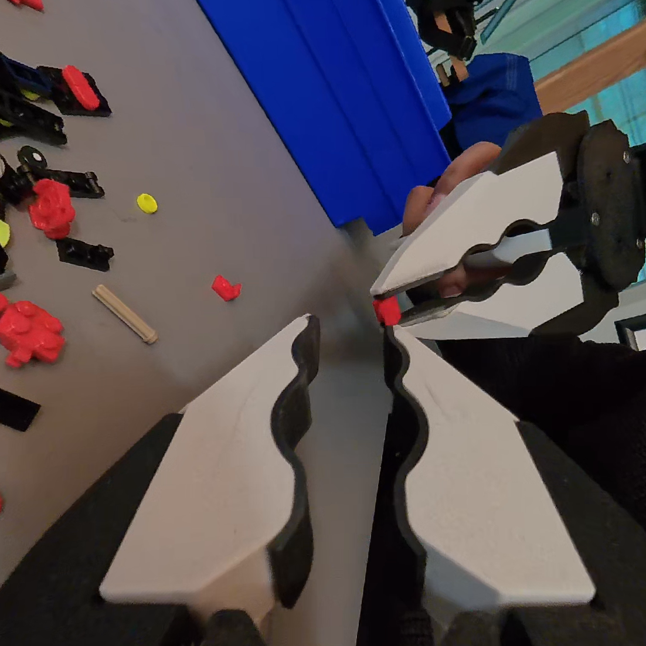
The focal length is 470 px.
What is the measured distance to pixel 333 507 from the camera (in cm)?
23.5

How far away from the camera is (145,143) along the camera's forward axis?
0.23m

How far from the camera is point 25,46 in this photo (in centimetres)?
19.2

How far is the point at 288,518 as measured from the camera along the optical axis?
72 mm

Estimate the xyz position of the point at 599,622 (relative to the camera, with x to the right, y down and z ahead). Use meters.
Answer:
(0.036, 0.039, 0.054)

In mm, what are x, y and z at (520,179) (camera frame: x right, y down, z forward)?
(77, -52, 180)

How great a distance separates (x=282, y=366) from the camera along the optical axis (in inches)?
4.35

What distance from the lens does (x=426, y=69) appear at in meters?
0.49

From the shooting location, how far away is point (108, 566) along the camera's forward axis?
0.07 metres

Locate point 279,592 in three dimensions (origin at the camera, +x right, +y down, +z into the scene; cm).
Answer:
(-0.6, 4.2, 6.9)

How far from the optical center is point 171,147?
0.799ft

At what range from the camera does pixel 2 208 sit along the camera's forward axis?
0.15 metres
